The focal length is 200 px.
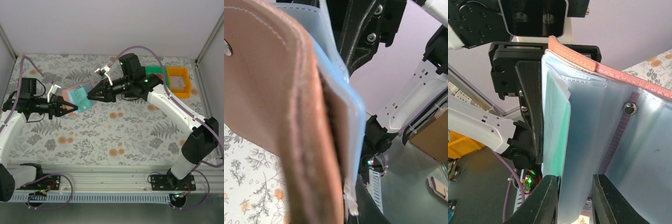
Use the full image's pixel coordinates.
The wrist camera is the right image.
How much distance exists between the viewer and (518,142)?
42.6cm

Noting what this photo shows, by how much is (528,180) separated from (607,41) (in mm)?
452

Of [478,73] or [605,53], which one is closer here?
[605,53]

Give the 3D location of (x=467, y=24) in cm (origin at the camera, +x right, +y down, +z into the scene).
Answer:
(-10.2, -9.8, 22.9)

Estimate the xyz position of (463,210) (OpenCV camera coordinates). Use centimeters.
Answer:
(-28.5, 29.2, 60.6)

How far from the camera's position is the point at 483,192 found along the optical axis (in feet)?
1.98

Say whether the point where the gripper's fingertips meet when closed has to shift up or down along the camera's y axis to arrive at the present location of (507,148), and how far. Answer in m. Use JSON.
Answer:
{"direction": "down", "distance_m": 0.041}

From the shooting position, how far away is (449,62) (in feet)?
2.27

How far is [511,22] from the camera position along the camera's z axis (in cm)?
14.8

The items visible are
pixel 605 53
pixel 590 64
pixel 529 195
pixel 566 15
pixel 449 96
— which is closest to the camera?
pixel 529 195

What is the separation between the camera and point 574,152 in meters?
0.10

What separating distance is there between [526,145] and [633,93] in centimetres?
36.6

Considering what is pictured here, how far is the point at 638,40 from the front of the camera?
58.7cm

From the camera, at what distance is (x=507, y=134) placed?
0.42m

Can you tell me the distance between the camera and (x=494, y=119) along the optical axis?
0.42m

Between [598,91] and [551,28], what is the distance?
8.2cm

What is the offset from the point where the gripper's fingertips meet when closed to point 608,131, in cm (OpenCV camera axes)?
(1.6, -2.5, 0.6)

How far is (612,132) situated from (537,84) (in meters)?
0.08

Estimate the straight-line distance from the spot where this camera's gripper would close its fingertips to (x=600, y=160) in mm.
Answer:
21

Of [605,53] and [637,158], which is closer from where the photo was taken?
[637,158]

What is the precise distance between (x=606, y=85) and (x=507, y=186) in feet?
1.80

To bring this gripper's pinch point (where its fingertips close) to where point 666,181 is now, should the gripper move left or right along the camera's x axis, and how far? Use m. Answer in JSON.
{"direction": "right", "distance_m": 0.044}

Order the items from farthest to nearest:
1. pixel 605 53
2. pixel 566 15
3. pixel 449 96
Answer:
pixel 605 53 > pixel 449 96 > pixel 566 15

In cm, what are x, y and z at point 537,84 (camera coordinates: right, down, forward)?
(-1.7, -2.1, 15.9)

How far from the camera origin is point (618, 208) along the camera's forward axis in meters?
0.06

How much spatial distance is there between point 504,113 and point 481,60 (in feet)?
0.79
